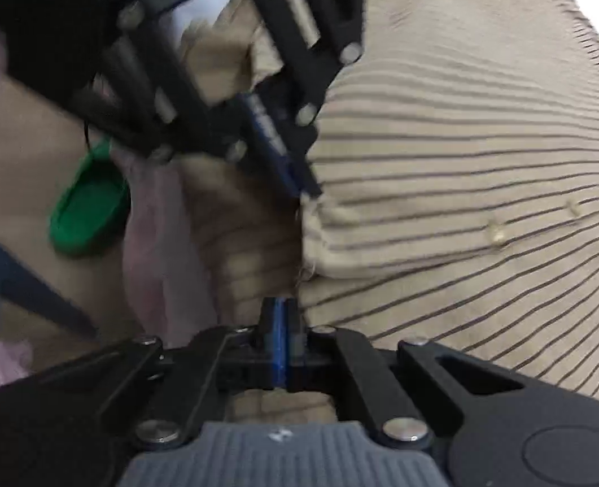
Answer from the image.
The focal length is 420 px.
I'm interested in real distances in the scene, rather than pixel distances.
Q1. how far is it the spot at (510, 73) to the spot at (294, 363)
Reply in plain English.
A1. The direct distance between the spot at (510, 73) and the spot at (294, 363) works out to 16.4 inches.

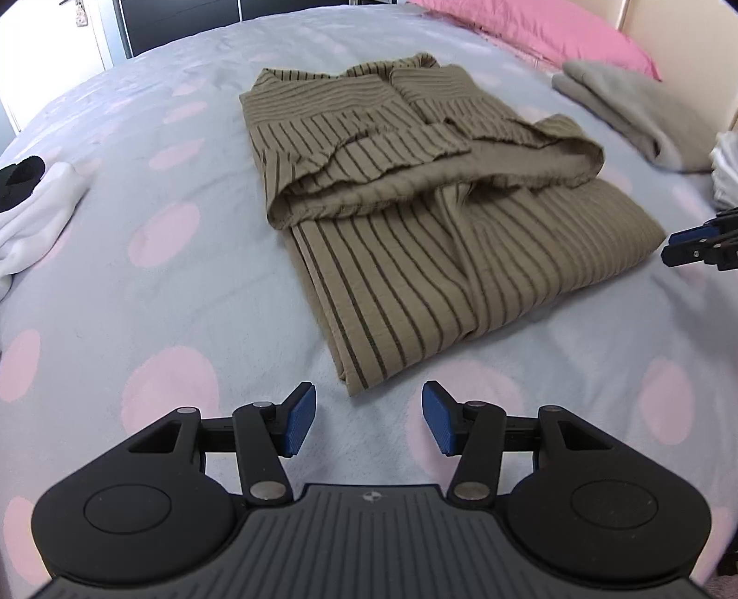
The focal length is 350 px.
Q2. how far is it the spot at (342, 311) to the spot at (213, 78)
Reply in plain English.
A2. The direct distance between the spot at (342, 311) and the spot at (213, 78) works out to 22.8 inches.

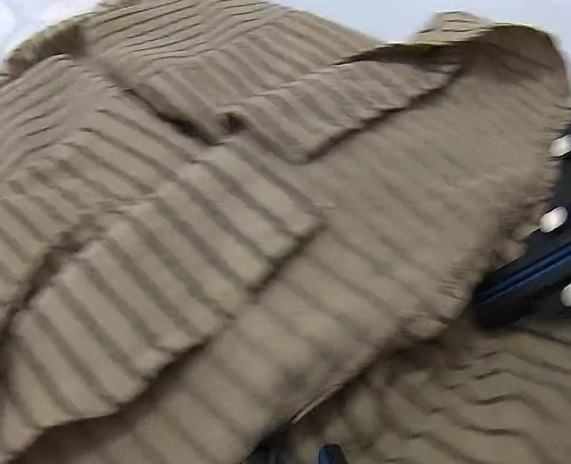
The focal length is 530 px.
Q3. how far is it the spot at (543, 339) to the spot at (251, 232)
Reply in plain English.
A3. The direct distance between the spot at (543, 339) and the spot at (251, 232) works out to 4.0 inches.

